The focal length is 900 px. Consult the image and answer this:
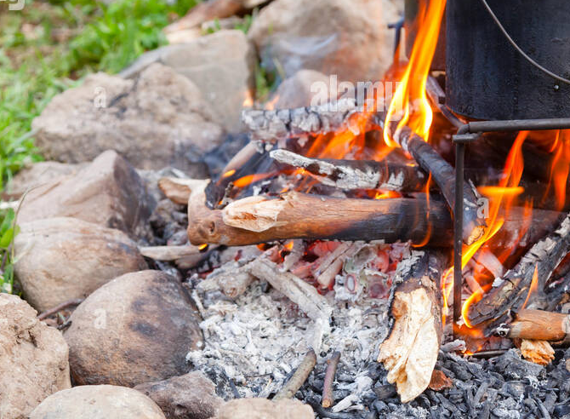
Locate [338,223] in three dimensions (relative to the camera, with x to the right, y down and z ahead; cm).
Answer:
(18, 5, 299)

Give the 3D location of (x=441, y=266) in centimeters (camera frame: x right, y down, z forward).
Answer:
(52, 19, 295)

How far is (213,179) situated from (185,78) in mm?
1043

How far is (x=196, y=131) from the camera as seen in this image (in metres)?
4.35

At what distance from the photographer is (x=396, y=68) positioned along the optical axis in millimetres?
3750

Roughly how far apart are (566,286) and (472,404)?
0.57 meters

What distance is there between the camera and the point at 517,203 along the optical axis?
120 inches

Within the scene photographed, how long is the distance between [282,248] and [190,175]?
959 mm

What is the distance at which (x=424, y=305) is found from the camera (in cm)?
271

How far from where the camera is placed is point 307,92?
412 cm

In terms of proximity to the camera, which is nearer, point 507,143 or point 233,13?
point 507,143

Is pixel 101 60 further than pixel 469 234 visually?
Yes

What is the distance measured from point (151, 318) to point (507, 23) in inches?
58.7

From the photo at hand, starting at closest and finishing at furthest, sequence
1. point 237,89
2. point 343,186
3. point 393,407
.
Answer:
point 393,407, point 343,186, point 237,89

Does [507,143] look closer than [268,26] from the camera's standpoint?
Yes

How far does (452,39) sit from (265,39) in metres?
2.26

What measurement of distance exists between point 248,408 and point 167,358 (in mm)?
717

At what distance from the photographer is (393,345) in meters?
2.67

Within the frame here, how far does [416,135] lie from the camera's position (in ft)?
10.7

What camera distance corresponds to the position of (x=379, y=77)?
182 inches

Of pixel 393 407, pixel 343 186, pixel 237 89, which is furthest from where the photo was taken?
pixel 237 89

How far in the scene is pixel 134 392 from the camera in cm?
266

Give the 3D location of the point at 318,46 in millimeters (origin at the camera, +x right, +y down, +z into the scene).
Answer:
(175, -852, 4667)
